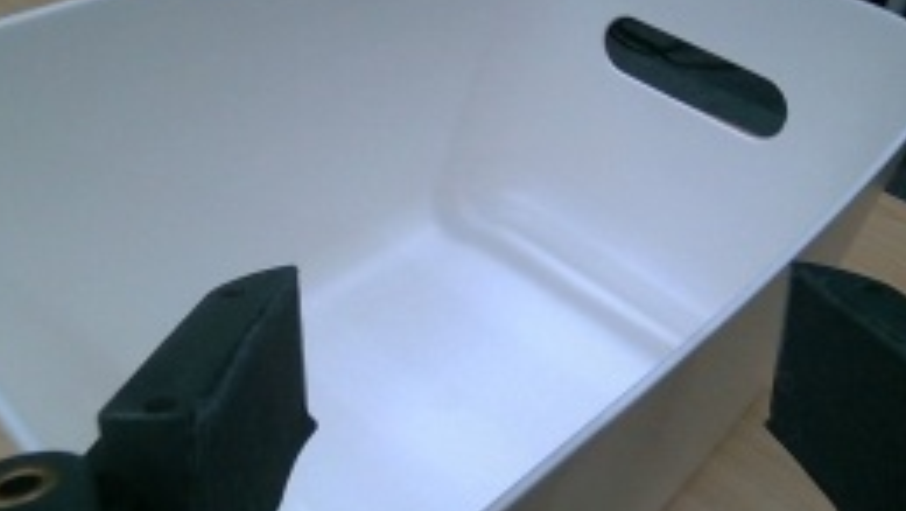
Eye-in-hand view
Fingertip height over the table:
16.3 cm.
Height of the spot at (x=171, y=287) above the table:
3.8 cm.
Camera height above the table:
24.4 cm.
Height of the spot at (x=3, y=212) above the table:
8.9 cm.
